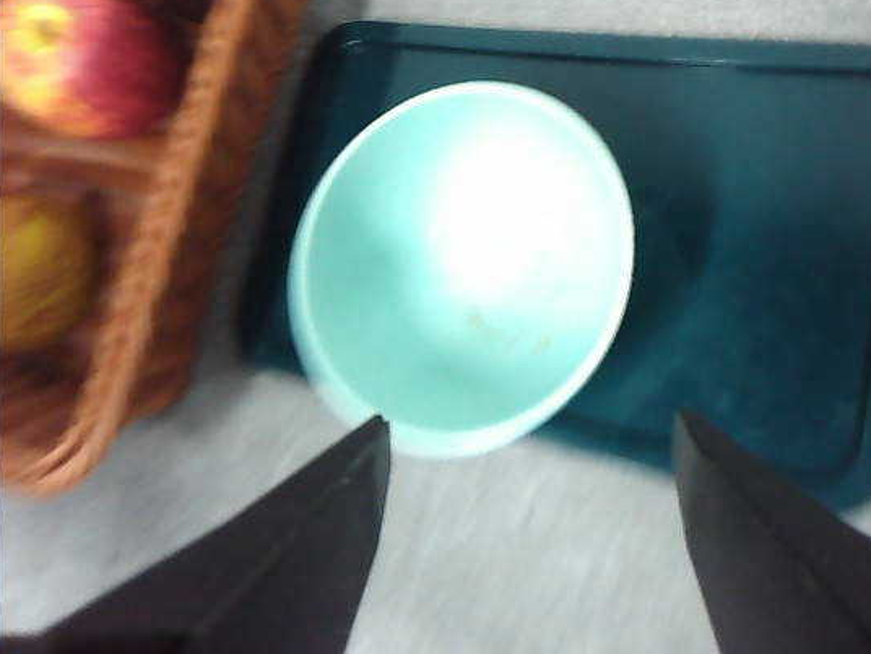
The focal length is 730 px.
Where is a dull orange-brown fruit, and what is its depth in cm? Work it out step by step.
Pixel: (36, 265)
Endpoints: (44, 345), (49, 199)
Size in pixels = √((49 - 44)² + (345 - 199)²) = 146 px
Actual size ≈ 6.5 cm
Distance = focal length · actual size / size in pixels = 730 · 6.5 / 146 = 32.5 cm
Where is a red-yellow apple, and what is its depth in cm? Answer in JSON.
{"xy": [77, 54], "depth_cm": 29.7}
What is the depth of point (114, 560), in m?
0.327
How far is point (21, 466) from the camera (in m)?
0.274
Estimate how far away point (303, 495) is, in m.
0.093
